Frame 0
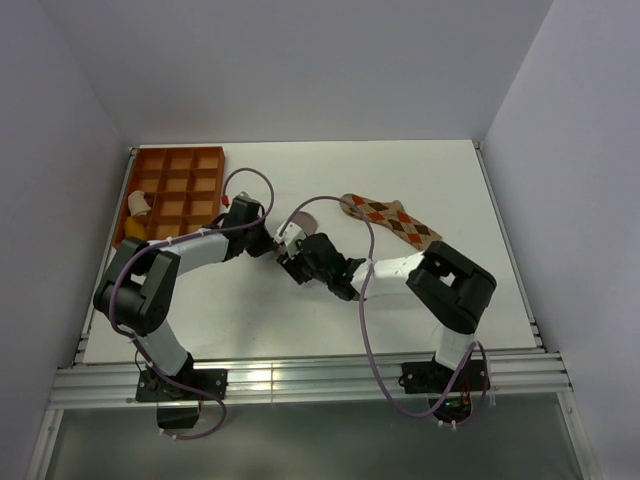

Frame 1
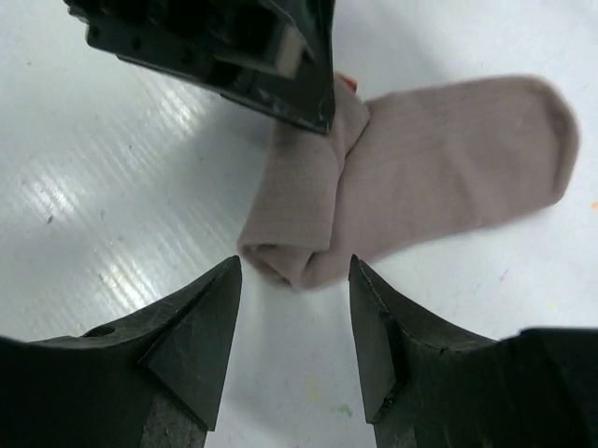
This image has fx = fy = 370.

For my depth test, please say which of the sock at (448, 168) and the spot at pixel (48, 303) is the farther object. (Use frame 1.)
the sock at (448, 168)
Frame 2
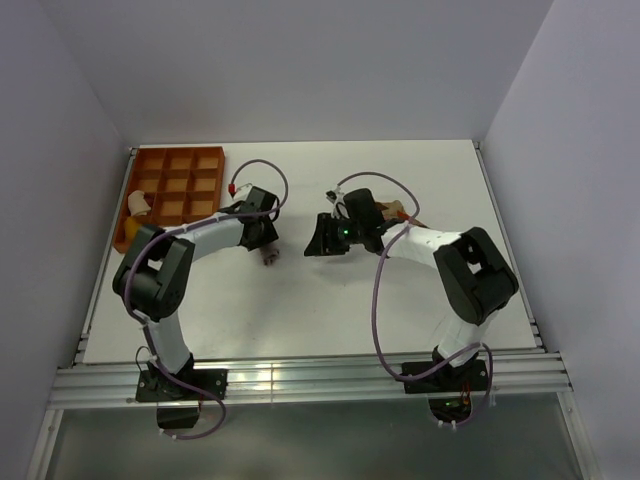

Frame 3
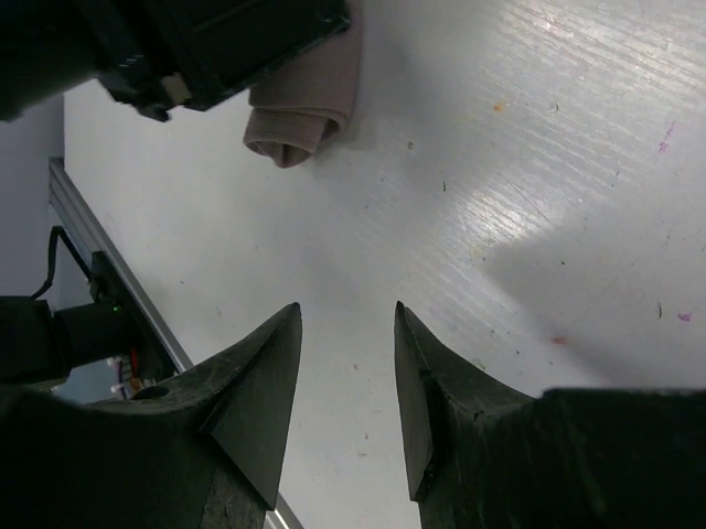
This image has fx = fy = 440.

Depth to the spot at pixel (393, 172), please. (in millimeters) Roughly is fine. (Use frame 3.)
approximately 207 millimeters
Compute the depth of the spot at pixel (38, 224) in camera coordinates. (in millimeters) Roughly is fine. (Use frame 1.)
approximately 173 millimeters
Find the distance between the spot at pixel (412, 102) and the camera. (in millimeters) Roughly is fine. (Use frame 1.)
approximately 200 millimeters
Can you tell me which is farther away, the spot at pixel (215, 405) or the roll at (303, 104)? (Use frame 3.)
the roll at (303, 104)
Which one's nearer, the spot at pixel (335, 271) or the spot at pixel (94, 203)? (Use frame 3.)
the spot at pixel (335, 271)
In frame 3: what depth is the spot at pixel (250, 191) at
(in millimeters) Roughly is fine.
approximately 290 millimeters
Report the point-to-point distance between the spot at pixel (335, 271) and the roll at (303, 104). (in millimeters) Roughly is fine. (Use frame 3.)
approximately 92 millimeters
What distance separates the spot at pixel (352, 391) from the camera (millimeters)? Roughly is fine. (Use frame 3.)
approximately 254 millimeters
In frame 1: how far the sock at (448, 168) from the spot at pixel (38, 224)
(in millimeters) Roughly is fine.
approximately 208 millimeters
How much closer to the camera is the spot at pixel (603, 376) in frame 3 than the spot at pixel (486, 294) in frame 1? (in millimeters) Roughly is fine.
41 millimeters
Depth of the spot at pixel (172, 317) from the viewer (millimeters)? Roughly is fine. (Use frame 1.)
approximately 86 millimeters
